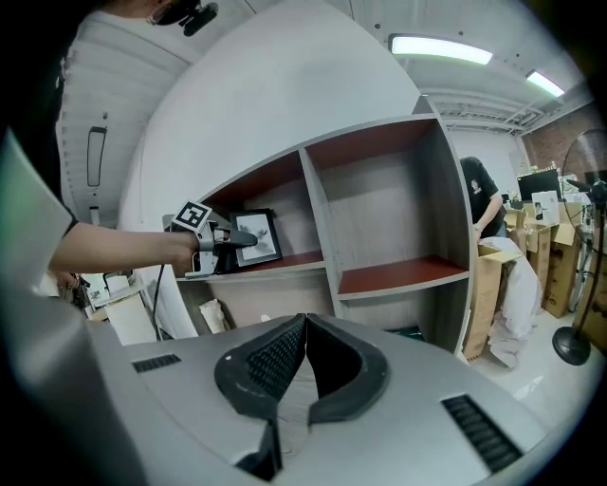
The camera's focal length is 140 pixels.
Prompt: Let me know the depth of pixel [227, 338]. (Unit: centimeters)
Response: 6

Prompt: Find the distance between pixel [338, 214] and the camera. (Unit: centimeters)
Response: 35

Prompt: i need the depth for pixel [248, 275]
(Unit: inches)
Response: 12

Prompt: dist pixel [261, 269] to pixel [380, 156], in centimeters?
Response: 38

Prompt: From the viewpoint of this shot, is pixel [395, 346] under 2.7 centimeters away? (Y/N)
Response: N

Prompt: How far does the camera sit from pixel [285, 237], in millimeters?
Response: 410

